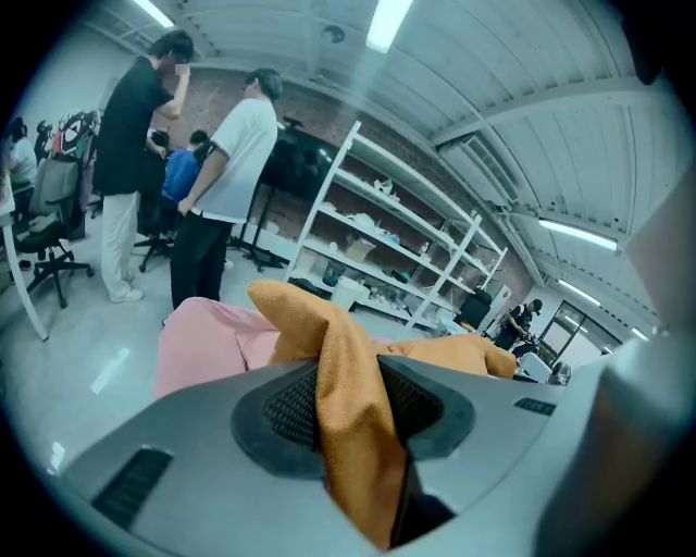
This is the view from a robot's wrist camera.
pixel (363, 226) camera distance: 5.9 ft
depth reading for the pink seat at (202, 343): 0.5 ft
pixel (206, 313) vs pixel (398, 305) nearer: pixel (206, 313)
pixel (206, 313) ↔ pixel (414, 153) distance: 9.3 ft
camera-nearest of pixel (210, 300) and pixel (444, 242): pixel (210, 300)
